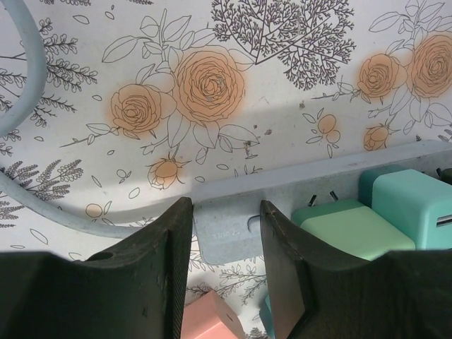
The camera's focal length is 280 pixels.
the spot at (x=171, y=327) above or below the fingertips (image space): Below.
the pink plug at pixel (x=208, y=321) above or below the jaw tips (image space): Below.
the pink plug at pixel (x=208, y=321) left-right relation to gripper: Left.
